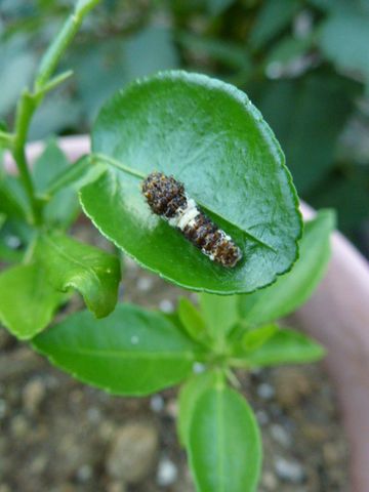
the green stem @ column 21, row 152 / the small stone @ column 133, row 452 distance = 0.069 m
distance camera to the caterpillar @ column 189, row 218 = 0.137 m
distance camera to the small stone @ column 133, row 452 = 0.193 m
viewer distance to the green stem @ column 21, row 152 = 0.157 m
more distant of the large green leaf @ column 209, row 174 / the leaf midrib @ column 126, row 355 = the leaf midrib
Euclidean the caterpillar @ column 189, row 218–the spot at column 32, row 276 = 0.041 m
